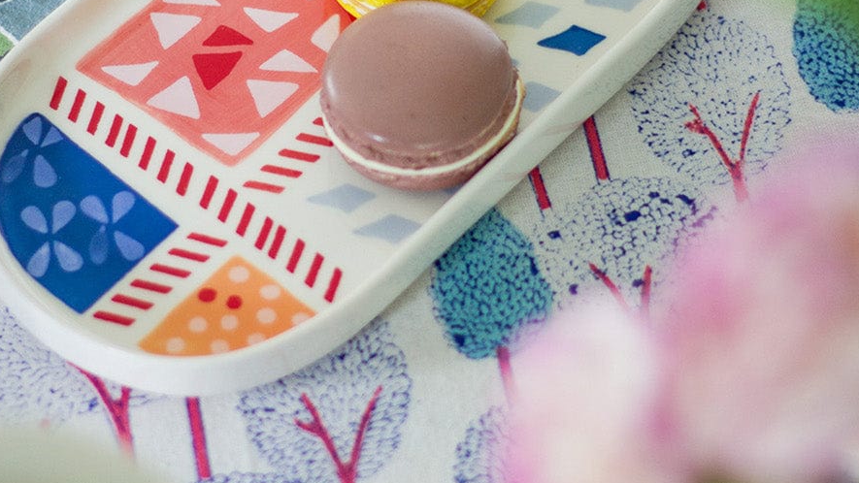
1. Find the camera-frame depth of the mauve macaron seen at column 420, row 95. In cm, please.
45.3
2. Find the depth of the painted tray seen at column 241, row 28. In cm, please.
49.0
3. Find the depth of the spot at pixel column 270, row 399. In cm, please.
44.4
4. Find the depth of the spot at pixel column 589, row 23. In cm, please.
49.0
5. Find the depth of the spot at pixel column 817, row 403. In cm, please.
28.7
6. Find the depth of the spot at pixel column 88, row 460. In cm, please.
33.4
